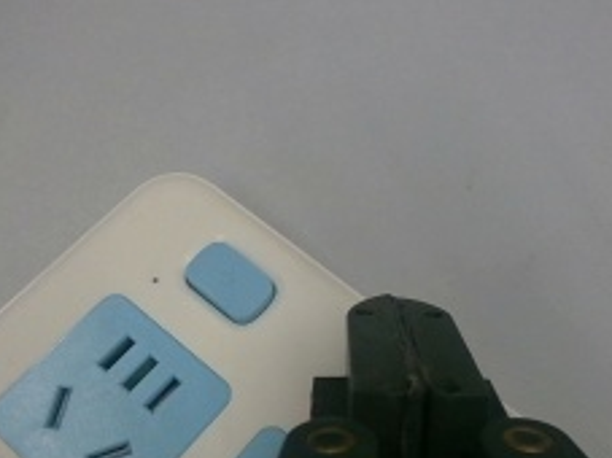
Depth estimate for the power strip located at (125,389), please.

11.0 centimetres

Measure the width of the blue button located at (230,281) from the image.

1.1 centimetres

Find the depth of the blue button located at (230,281).

11.7 centimetres

